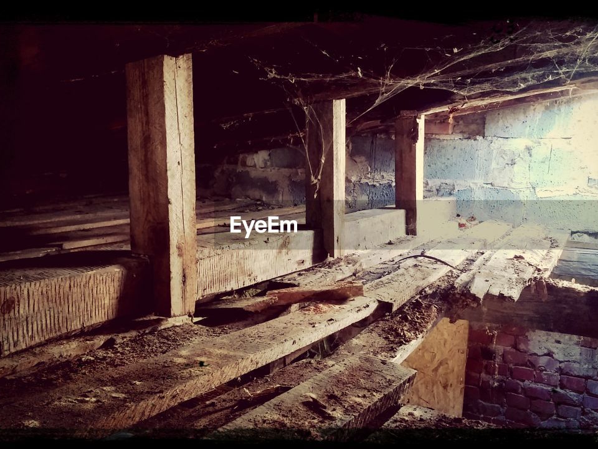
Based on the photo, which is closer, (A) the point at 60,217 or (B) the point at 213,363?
(B) the point at 213,363

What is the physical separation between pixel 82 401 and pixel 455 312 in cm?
214

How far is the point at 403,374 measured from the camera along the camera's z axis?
1.63m

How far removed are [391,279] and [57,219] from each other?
7.63ft

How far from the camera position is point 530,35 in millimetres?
1985

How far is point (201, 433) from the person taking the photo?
4.28 ft

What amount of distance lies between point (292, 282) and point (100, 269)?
106 cm

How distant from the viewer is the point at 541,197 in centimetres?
516

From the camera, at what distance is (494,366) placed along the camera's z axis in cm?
408

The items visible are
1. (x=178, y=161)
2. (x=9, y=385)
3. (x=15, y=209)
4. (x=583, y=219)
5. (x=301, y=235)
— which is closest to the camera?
(x=9, y=385)

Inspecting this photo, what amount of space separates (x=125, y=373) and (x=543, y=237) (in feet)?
14.4

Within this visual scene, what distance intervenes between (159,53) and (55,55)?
71 cm

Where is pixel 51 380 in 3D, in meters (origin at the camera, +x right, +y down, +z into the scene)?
(-0.79, 0.50, 1.48)

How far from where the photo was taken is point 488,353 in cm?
412

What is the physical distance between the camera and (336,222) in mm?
3081

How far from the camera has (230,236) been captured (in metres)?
2.68

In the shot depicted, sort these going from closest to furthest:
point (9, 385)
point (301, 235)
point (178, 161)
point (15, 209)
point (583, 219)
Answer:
point (9, 385) < point (178, 161) < point (301, 235) < point (15, 209) < point (583, 219)

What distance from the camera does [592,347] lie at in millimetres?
3612

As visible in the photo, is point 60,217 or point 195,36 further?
point 60,217

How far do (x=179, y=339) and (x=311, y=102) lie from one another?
1.89m

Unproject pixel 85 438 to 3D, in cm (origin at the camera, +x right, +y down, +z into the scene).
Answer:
(-53, 53, 114)

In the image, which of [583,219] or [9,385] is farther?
[583,219]

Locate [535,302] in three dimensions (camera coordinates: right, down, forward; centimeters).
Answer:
(180, 59, 322)
